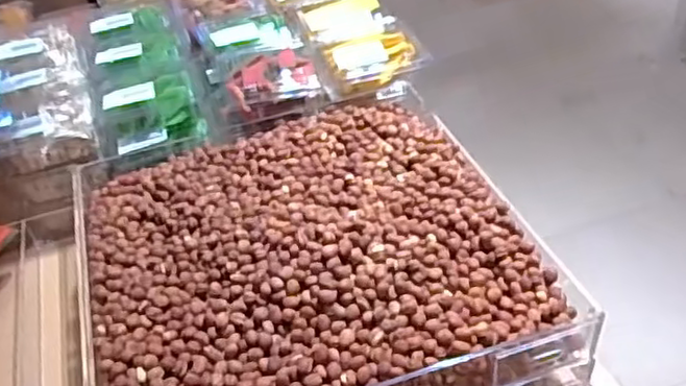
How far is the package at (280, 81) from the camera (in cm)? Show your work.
Edge pixels: (232, 100), (315, 69)
Actual size ≈ 10.5 cm
Size in the image = √((315 - 232)² + (100 - 69)²) = 89 px
Focal length ≈ 670 px
Depth = focal length × actual size / size in the image = 670 × 10.5 / 89 = 79.0 cm
